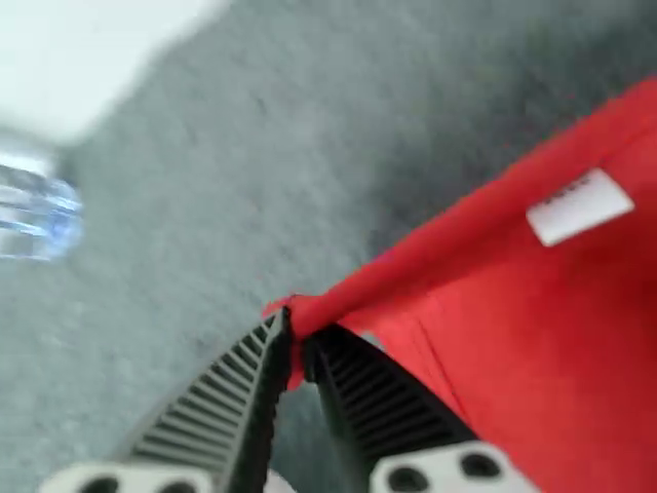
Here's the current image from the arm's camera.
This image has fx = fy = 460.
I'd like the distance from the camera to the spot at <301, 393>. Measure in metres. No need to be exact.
0.25 metres.

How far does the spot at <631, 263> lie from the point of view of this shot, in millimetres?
182 millimetres.

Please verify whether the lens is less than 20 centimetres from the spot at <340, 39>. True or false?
False.

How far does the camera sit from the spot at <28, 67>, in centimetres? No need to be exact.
28 centimetres.

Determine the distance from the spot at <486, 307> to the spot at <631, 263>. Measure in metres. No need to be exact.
0.06 metres.

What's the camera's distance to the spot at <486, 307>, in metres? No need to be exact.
0.20 metres.

